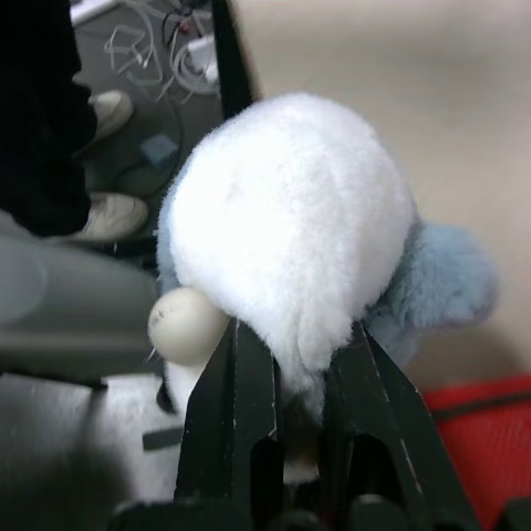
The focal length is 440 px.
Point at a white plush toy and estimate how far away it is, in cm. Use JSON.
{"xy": [290, 221], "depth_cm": 7.2}
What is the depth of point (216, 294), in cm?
8.1
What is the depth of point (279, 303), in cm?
7.0
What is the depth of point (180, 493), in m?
0.056
